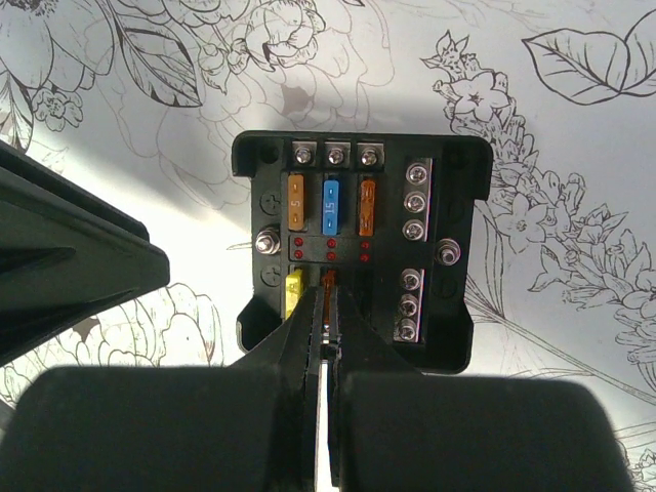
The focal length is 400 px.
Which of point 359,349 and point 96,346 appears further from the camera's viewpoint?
point 96,346

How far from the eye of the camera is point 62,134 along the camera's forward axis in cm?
18.2

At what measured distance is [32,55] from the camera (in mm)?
176

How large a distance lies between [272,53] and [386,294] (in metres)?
0.107

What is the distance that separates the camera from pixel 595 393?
176 millimetres

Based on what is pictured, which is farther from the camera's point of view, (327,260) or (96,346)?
(96,346)

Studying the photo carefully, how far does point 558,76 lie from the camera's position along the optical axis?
5.93 inches

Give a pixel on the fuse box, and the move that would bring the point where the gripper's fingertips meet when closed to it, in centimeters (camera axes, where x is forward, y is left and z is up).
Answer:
[330,249], offset (0.3, -0.5, 1.7)

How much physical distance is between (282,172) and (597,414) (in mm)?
129

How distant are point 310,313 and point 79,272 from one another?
7.1cm

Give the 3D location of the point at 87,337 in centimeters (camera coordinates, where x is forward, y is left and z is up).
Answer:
(20.5, 12.5, -4.6)

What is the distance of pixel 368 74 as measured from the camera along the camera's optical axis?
0.523 ft

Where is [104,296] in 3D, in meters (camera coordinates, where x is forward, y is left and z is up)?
(0.130, 0.074, -0.016)

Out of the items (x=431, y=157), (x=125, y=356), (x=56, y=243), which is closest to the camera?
(x=56, y=243)

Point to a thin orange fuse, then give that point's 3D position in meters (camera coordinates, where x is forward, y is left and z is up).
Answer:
[329, 279], at (0.153, 0.001, -0.012)

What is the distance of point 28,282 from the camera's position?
0.362ft

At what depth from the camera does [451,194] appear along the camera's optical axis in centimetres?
14.6

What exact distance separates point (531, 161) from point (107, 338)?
0.705ft

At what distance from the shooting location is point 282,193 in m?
0.150
